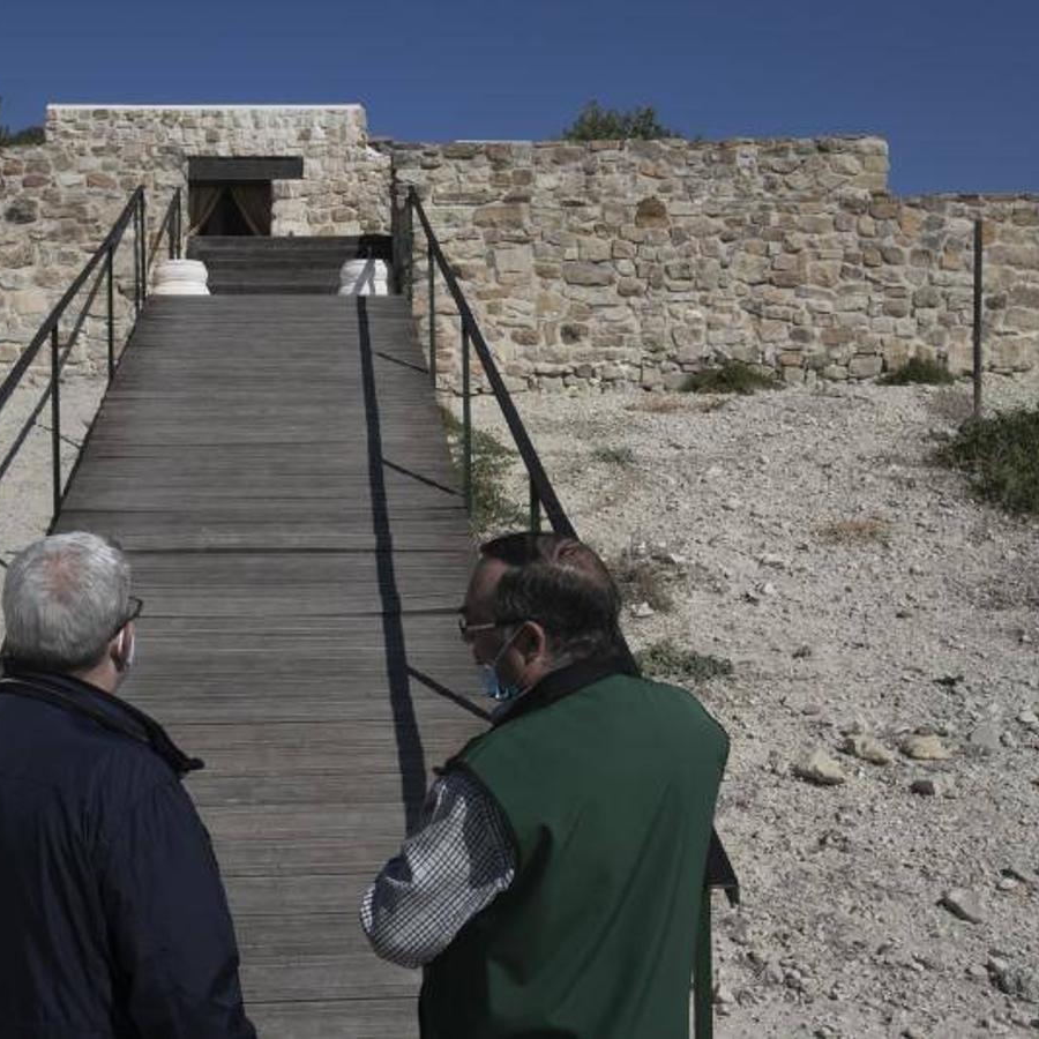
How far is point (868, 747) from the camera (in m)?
5.592
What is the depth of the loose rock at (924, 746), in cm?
556.6
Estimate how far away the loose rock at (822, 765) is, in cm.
543.8
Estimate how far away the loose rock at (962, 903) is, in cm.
455.1
